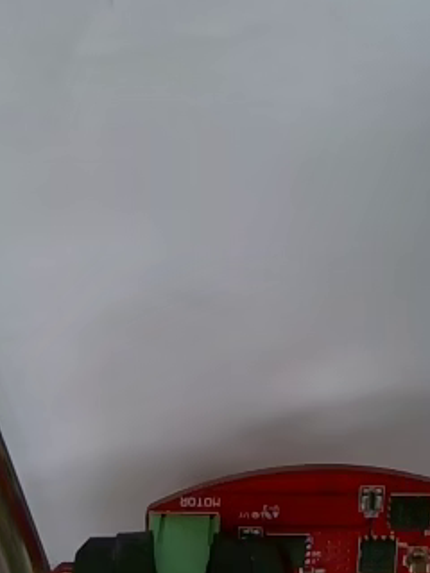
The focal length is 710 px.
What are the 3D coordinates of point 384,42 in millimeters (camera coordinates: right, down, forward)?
(30, -44, 124)

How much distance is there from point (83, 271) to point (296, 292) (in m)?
0.040

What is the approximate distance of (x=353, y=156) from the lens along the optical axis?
129 millimetres

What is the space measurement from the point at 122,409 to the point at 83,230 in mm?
36

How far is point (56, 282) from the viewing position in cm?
13.2

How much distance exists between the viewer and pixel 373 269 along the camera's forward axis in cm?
13.5

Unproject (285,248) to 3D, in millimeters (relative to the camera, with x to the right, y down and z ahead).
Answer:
(13, -7, 133)

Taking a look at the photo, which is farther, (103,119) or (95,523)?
(95,523)

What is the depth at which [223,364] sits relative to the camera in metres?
0.138

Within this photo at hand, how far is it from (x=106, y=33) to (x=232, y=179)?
35 mm

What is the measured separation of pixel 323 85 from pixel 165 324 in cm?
5.3

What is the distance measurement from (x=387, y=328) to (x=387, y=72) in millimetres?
48

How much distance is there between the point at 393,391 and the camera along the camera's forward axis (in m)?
0.141

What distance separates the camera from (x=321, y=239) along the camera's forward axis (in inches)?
5.22

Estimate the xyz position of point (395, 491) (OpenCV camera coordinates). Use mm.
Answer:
(27, 31, 111)

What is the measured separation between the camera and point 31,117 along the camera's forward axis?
124 mm

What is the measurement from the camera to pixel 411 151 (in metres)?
0.129

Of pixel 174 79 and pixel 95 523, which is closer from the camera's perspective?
pixel 174 79

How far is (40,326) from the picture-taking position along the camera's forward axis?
0.134 meters
